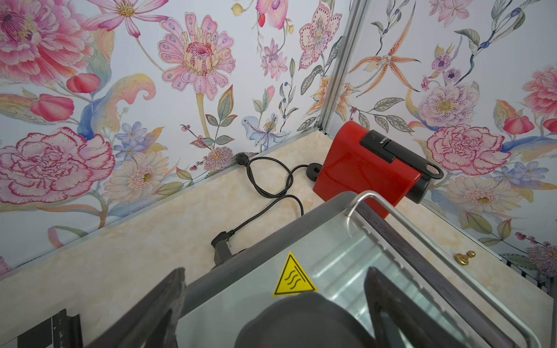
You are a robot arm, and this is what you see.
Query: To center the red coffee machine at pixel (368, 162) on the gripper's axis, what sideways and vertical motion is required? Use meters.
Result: Shift 0.194 m to the right and 0.084 m down.
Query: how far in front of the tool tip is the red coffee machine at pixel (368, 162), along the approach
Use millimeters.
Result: 309 mm in the pointing direction.
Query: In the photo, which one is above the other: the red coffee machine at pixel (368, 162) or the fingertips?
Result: In the photo, the red coffee machine at pixel (368, 162) is above the fingertips.
